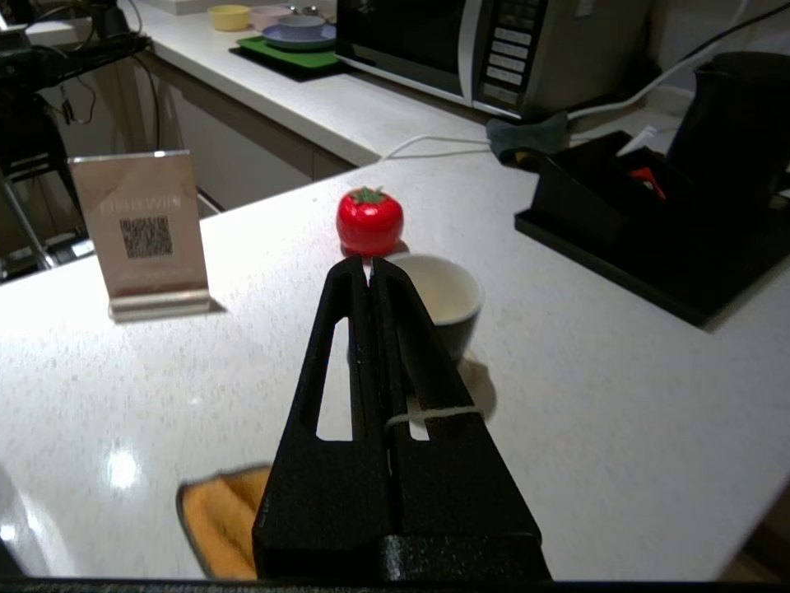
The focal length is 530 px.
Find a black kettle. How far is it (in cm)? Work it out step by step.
Position in the image: (764, 91)
Edges: (757, 53), (757, 210)
Size in pixels = 210 - 53 = 157 px
Actual size ≈ 18.3 cm
Depth = focal length · actual size / size in pixels = 530 · 18.3 / 157 = 61.8 cm
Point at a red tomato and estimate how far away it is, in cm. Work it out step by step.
Position in the image: (369, 221)
Edges: (336, 221), (402, 221)
Size in pixels = 402 - 336 = 66 px
Actual size ≈ 7.2 cm
Depth = focal length · actual size / size in pixels = 530 · 7.2 / 66 = 57.8 cm
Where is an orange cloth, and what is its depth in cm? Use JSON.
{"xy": [219, 501], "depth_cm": 36.1}
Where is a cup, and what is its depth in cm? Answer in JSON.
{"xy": [449, 291], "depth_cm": 43.6}
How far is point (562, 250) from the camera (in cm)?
62.4
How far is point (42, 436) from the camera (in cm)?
40.7
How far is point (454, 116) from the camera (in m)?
0.958
